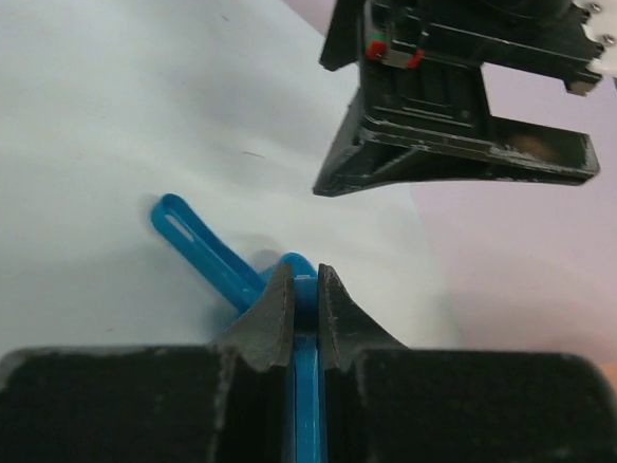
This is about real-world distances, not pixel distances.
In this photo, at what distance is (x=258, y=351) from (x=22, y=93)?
174mm

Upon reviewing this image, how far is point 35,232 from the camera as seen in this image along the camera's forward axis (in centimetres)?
16.1

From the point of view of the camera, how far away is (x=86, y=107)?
0.662ft

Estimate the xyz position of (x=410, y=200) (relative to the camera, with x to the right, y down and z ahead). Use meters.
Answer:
(0.152, -0.046, 0.614)

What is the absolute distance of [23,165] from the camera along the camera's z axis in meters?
0.167

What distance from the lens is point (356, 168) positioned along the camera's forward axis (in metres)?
0.185

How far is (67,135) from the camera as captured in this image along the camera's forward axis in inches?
7.38

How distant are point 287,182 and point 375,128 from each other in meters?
0.200

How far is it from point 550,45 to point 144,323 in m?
0.199

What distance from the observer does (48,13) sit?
0.665ft

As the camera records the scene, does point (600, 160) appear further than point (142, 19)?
Yes

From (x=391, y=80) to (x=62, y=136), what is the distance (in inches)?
5.78

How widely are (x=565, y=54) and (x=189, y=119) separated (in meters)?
0.205

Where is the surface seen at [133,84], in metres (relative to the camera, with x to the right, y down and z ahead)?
(-0.100, -0.084, 0.233)

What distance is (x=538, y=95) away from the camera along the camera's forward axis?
21.60 inches

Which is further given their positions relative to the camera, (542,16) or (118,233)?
(118,233)

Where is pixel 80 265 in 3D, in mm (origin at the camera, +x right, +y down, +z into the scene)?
(-95, 14, 171)

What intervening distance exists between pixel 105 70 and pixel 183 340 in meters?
0.149

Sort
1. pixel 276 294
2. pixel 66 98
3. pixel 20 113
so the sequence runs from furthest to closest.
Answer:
pixel 66 98 > pixel 20 113 > pixel 276 294

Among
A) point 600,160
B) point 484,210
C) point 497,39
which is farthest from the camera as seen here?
point 484,210

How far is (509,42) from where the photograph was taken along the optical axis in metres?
0.144

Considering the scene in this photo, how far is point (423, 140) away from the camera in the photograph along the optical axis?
142 millimetres

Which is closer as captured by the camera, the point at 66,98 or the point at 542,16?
the point at 542,16
